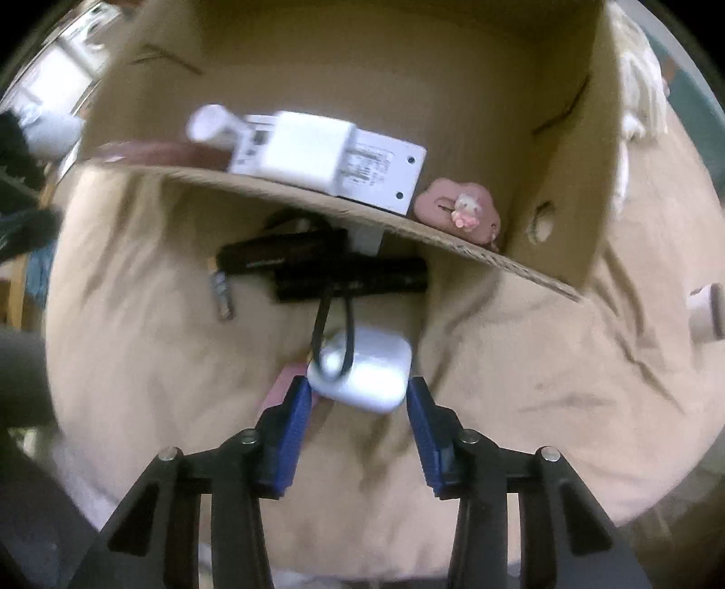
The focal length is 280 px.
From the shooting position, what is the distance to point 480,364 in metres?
0.159

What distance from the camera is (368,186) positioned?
0.154m

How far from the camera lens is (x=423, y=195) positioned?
0.158 metres

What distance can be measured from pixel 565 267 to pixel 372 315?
0.107m

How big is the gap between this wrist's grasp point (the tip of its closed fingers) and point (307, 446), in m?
0.060

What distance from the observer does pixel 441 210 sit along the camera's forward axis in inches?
6.24

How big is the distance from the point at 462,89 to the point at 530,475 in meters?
0.219

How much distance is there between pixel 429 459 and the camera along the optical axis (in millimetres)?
72

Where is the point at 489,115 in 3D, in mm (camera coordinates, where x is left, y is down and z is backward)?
(-89, -138, -141)

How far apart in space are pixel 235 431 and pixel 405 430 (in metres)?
0.106

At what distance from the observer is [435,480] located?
6.3 centimetres

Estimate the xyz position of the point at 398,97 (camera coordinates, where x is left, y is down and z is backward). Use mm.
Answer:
(-26, -149, -147)

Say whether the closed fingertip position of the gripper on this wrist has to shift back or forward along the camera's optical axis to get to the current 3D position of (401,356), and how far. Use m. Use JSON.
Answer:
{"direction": "back", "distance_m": 0.022}

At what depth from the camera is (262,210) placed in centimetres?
16.8

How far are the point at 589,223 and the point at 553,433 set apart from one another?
15.1 centimetres

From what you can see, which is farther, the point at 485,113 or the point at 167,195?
the point at 167,195

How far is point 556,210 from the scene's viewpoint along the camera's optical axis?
0.109m

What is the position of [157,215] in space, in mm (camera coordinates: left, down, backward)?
(161, -78, -168)

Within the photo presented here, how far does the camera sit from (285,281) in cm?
15.4

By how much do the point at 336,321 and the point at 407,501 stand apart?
0.125 m

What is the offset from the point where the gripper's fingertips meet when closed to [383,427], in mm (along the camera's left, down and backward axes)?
(-12, 30, -26)

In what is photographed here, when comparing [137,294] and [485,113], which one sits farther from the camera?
[137,294]

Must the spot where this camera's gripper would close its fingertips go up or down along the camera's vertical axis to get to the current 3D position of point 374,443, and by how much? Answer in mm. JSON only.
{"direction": "down", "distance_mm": 41}

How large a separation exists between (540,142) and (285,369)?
219 millimetres
